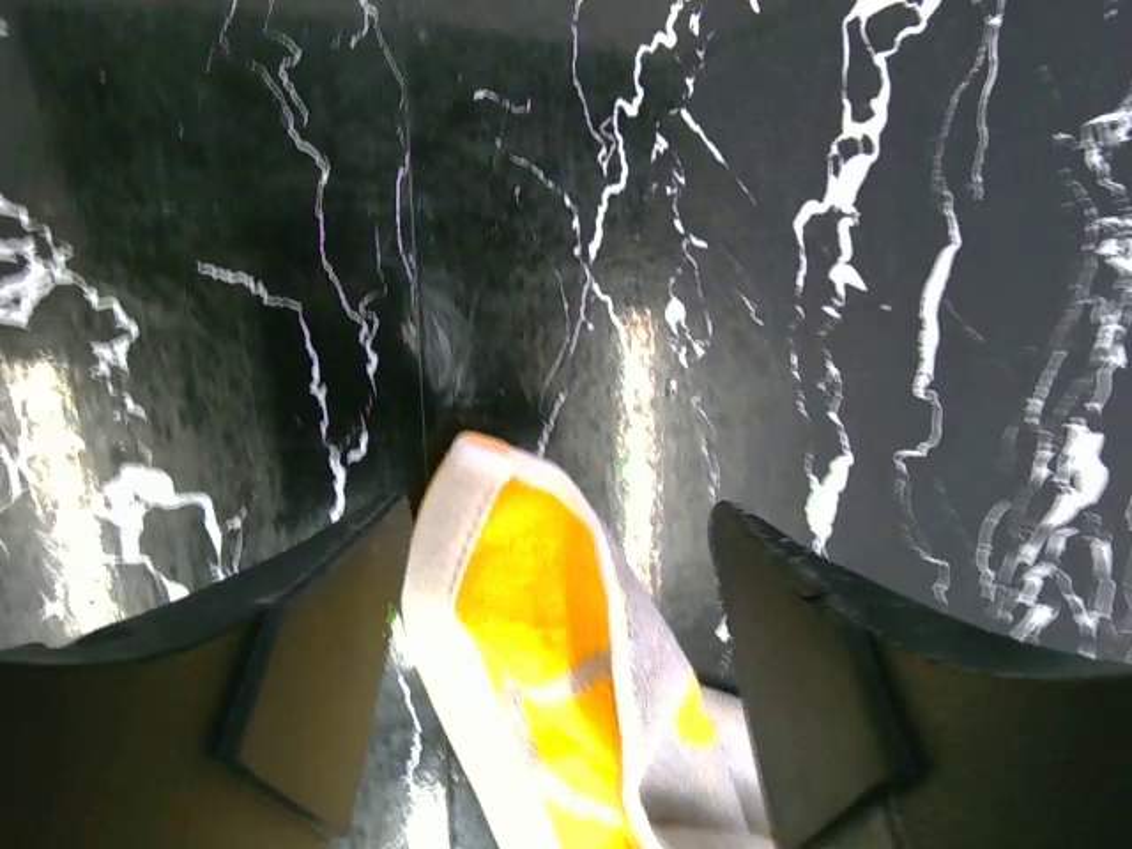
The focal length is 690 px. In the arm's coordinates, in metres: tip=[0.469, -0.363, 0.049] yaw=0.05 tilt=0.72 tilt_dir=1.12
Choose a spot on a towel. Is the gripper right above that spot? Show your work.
Towel: pixel (591, 741)
Where the gripper would land: (522, 486)
Offset right in the picture ≈ 0.018 m
Offset up in the picture ≈ -0.076 m
Picture right, in the arm's axes = (cos(yaw), sin(yaw)) = (cos(0.05), sin(0.05)) = (0.999, 0.050)
Picture up, in the arm's axes = (-sin(yaw), cos(yaw)) = (-0.050, 0.999)
Move = offset right · picture right + offset up · picture up = 0.018 · (0.999, 0.050) + (-0.076) · (-0.050, 0.999) = (0.022, -0.075) m
Target = tip + move = (0.469, -0.363) + (0.022, -0.075) = (0.491, -0.438) m
Length of the move = √(0.022² + (-0.075)²) = 0.078 m
Lined up (within 0.02 m)? 0.078 ≥ 0.02, so no
